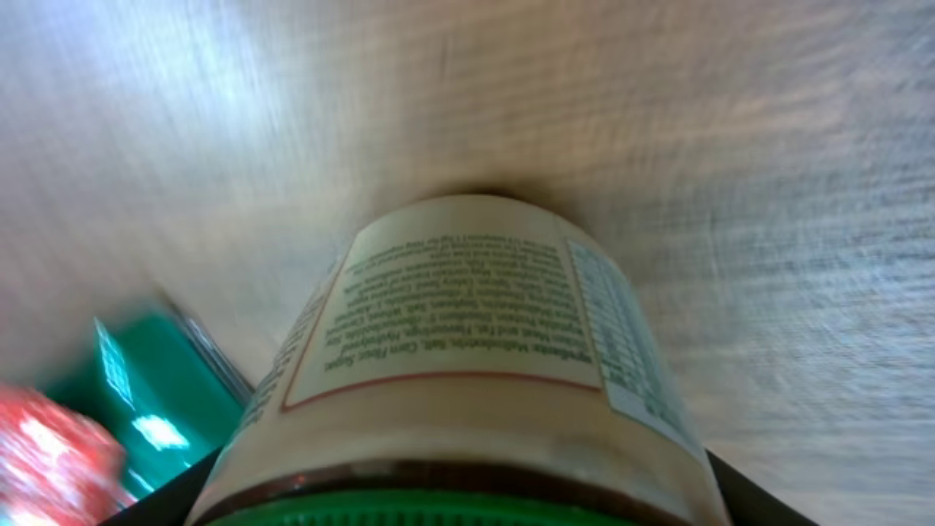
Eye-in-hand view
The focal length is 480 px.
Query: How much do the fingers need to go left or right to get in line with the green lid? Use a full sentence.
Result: The off-center distance of the green lid from the gripper centerline is 0.006 metres left.
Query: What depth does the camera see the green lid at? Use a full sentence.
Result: The picture puts the green lid at a depth of 0.050 metres.
